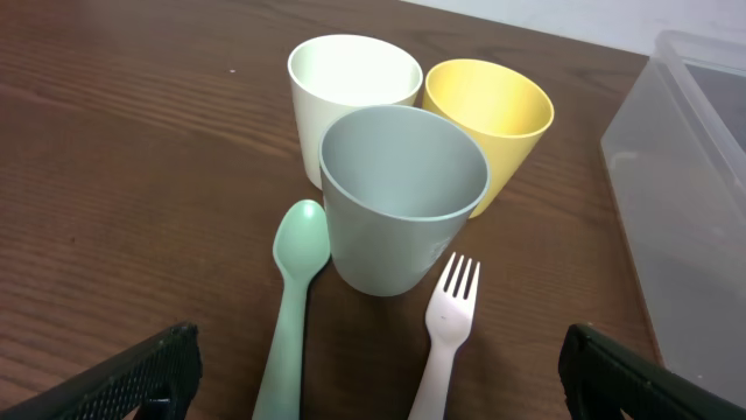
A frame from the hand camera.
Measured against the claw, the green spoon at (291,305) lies left.
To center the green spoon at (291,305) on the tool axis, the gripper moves 1.7 in to the left and 2.3 in down.
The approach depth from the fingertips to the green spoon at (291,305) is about 3.3 in.
